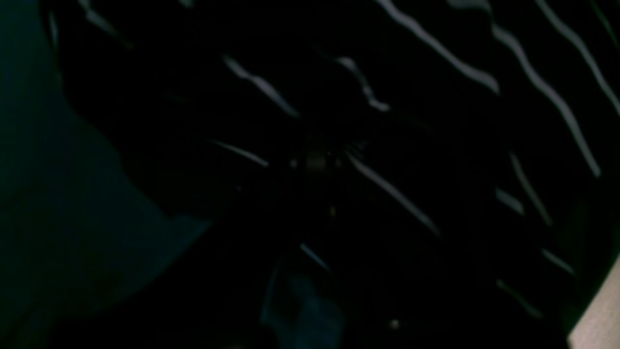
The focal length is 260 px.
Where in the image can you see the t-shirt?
(436, 146)

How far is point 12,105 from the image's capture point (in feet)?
0.344

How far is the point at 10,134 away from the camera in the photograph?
10.4 centimetres

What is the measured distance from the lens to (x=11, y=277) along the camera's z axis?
9.7cm

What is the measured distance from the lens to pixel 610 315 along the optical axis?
120 mm
